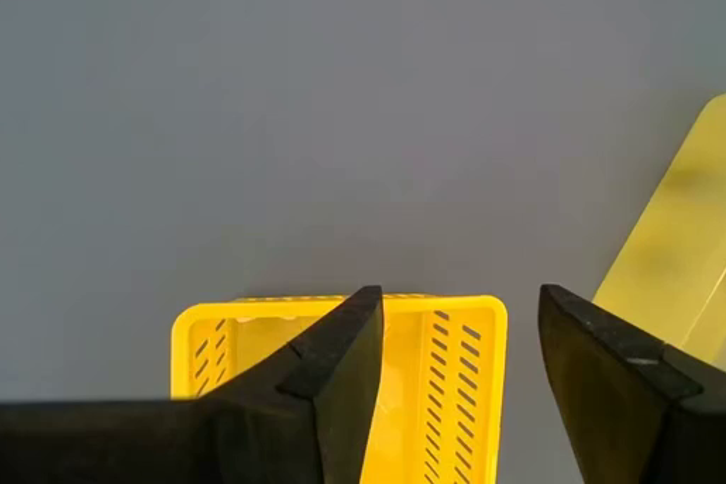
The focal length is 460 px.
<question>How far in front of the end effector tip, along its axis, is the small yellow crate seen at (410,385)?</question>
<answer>The small yellow crate seen at (410,385): 88 mm.</answer>
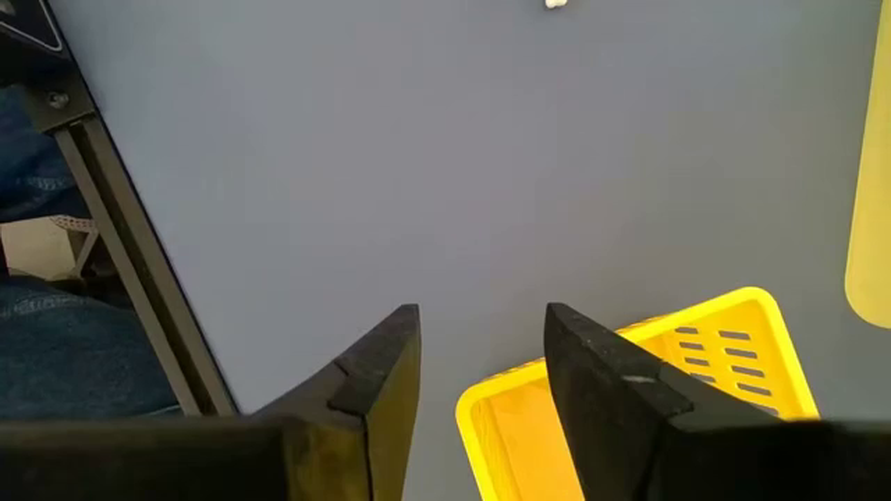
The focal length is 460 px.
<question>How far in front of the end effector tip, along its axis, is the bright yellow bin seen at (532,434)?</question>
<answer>The bright yellow bin seen at (532,434): 61 mm.</answer>
